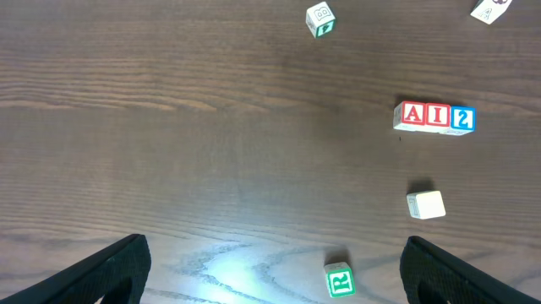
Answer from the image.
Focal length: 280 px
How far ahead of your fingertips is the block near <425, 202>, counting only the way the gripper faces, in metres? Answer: 0.198 m
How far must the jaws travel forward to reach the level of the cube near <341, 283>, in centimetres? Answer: 14.7 cm
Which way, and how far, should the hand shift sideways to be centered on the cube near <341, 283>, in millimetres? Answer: 80 mm right
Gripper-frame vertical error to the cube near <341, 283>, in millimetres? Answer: 204 mm down
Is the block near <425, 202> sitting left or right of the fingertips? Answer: right
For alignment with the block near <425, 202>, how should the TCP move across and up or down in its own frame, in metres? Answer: 0.184 m right and 0.126 m down
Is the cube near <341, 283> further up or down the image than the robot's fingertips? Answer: down
